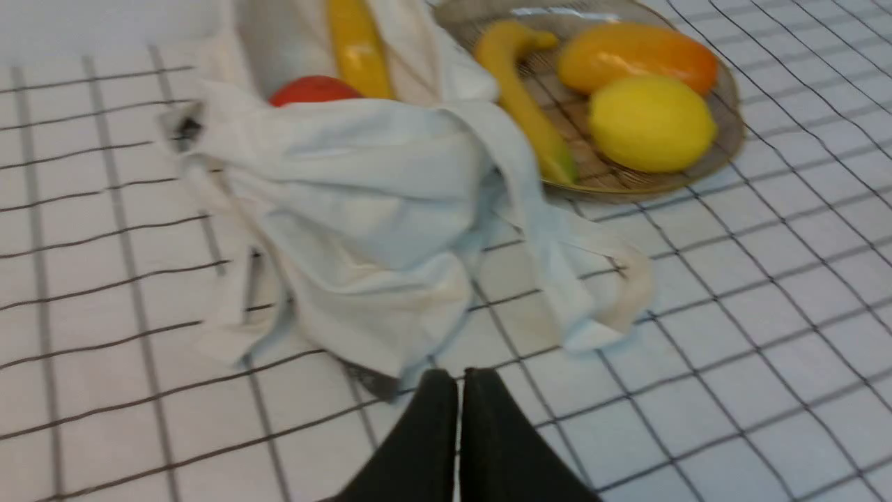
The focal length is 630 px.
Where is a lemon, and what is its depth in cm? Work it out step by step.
Position in the image: (655, 127)
Endpoints: (590, 124), (715, 124)
Span in pixels = 715 - 590 = 125 px
Actual span ≈ 8.3 cm
Distance = focal length · actual span / span in pixels = 630 · 8.3 / 125 = 41.8 cm
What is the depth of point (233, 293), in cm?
34.5
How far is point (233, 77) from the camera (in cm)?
31.4
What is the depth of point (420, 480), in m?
0.077
